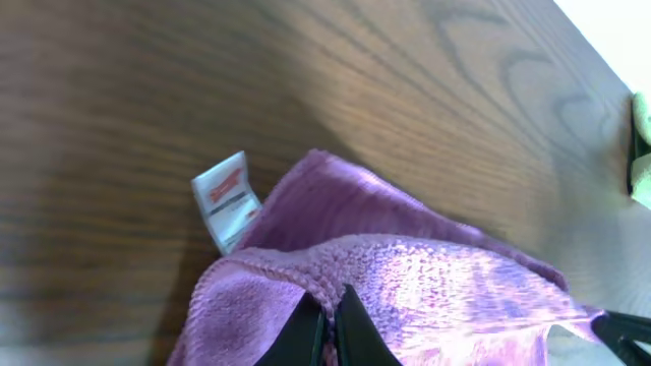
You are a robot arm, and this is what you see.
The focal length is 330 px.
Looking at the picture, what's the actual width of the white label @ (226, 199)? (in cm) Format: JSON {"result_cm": 2.2}
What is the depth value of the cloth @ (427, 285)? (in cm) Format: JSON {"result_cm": 17.9}
